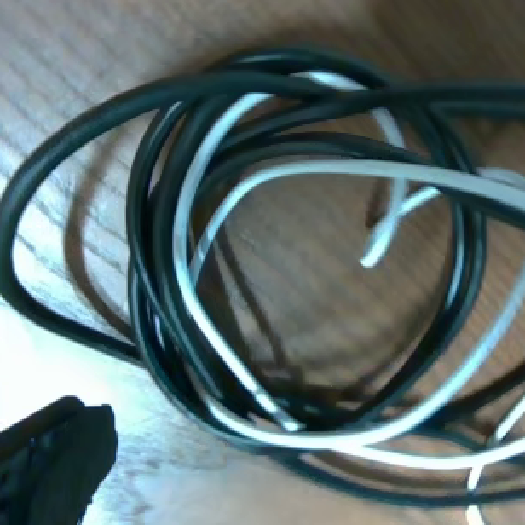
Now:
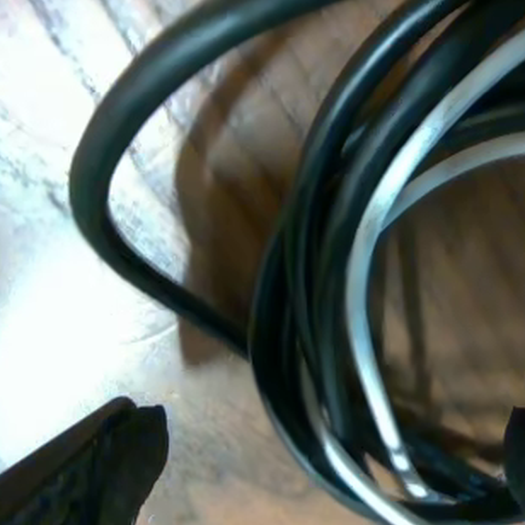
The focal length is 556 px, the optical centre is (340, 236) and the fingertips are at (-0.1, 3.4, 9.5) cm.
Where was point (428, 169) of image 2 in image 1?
[217, 208]
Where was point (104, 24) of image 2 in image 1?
out of view
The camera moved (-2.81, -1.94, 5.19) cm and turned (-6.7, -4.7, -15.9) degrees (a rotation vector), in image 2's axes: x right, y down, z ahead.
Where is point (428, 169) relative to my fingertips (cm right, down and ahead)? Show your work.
Match in image 1: (217, 208)
Lens distortion: small
Corrected for the turn = (217, 208) rotated by (6.7, 4.7, 15.9) degrees = (283, 117)
Parallax in x = 283 - 428 = -145 px
Pixels from centre = 283 - 340 = -57 px
Depth = (focal length * move right - pixels from centre * move ahead) / parallax = (556 * (-2.81) - (-57) * 5.19) / (-145) = (-1562.36 - (-295.83)) / (-145) = -1266.53 / (-145) = 8.7 cm
Right of the camera = (x - centre x) * depth / focal length = (428 - 340) * 8.7 / 556 = 1.4 cm
Down from the camera = (y - centre y) * depth / focal length = (169 - 236) * 8.7 / 556 = -1.0 cm
Offset = (right, down, depth) - fingertips = (1.4, -1.0, 8.7) - (-0.1, 3.4, 9.5) = (1.5, -4.4, -0.8) cm
Between the fingers? no
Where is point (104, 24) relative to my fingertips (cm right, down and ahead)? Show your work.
Match in image 1: out of view, so can't triangulate
Estimated depth ≈ 8.6 cm
Right of the camera = (x - centre x) * depth / focal length = (104 - 340) * 8.6 / 556 = -3.7 cm
Down from the camera = (y - centre y) * depth / focal length = (24 - 236) * 8.6 / 556 = -3.3 cm
Offset = (right, down, depth) - fingertips = (-3.7, -3.3, 8.6) - (-0.1, 3.4, 9.5) = (-3.6, -6.7, -0.9) cm
Between the fingers? no
